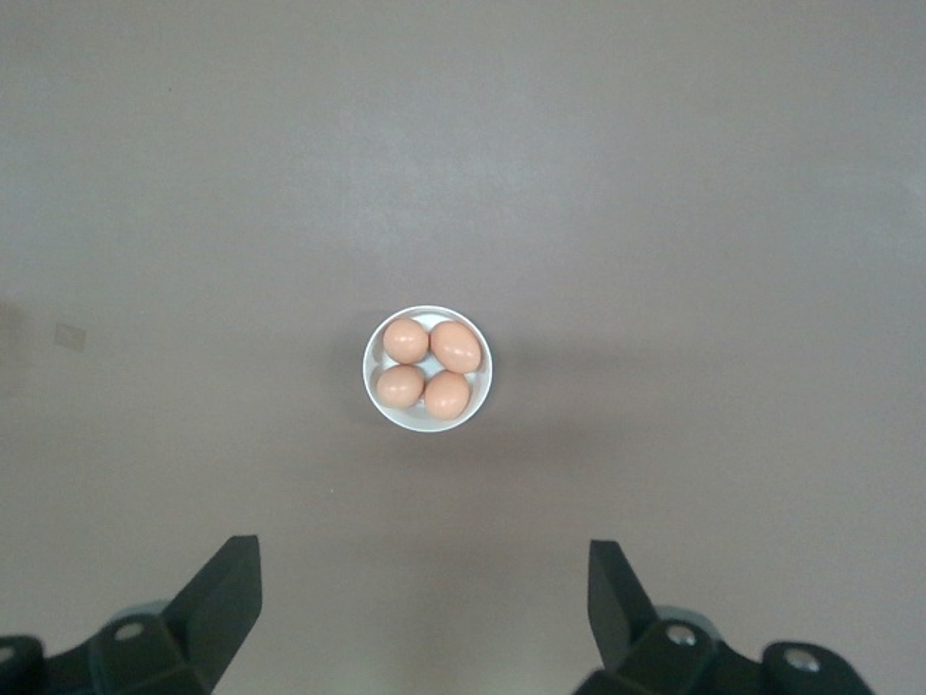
- tcp to the orange-brown egg located at 400,384 along the approach axis, how far
Give it in centimetres. Digits only.
= 35.5
- how far in front of the tool tip is the bowl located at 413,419, along the approach
Give it in centimetres. Digits only.
= 36.5
- In this picture, the bowl is left of the gripper or right?
= left
- quick check: the orange-brown egg located at 400,384 left or right of the tool tip
= left
